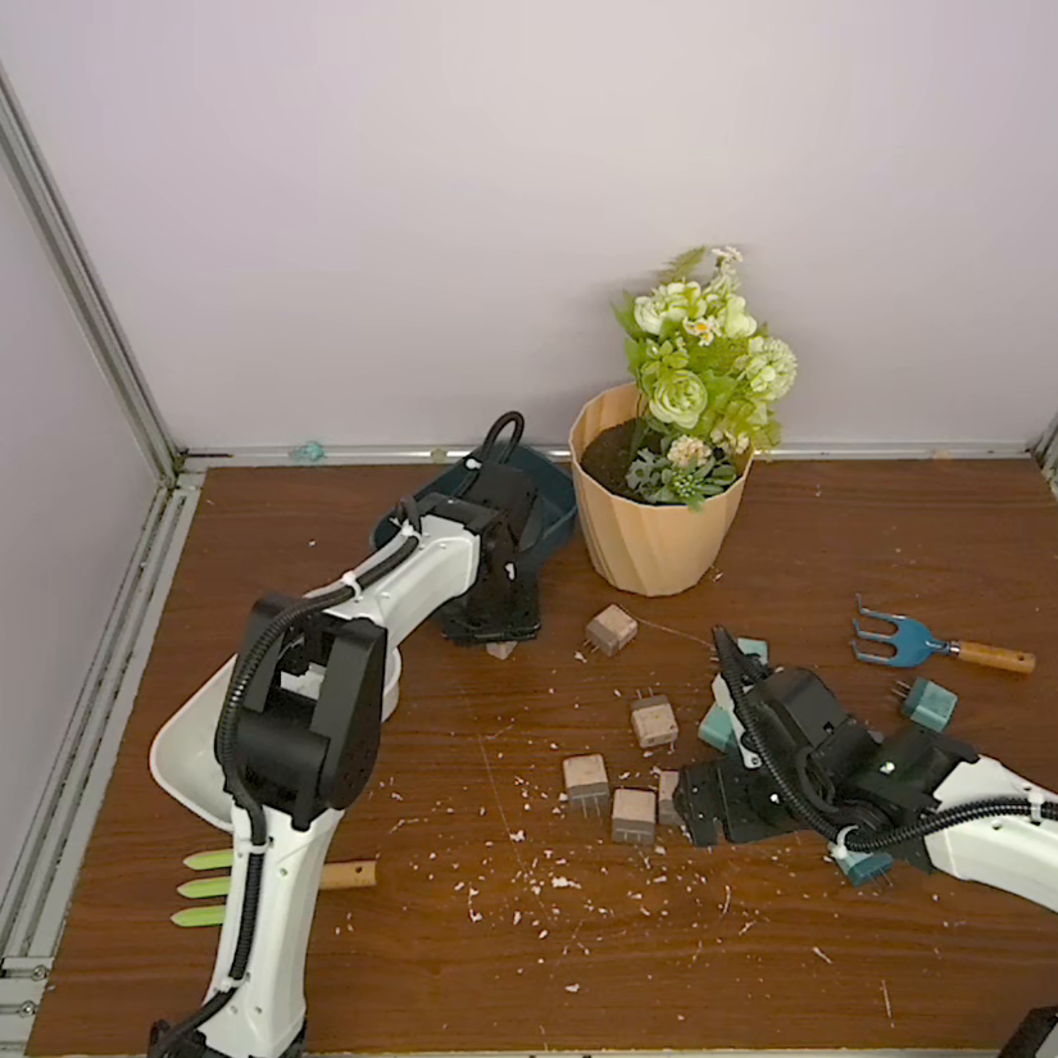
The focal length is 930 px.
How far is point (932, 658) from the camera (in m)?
1.03
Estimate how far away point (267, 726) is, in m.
0.60
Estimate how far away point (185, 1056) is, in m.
0.65
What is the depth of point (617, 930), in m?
0.85
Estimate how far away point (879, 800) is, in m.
0.59
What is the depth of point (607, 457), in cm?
107.1
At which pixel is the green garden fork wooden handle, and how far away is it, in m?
(336, 876), 0.865 m
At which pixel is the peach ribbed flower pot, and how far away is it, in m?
(646, 546), 0.991 m
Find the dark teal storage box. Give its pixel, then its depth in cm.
(552, 486), 112.7 cm
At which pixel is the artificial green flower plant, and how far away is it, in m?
(712, 380), 0.921 m
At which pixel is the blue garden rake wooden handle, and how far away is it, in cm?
(915, 643), 104.7 cm
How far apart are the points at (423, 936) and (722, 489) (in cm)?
51.9
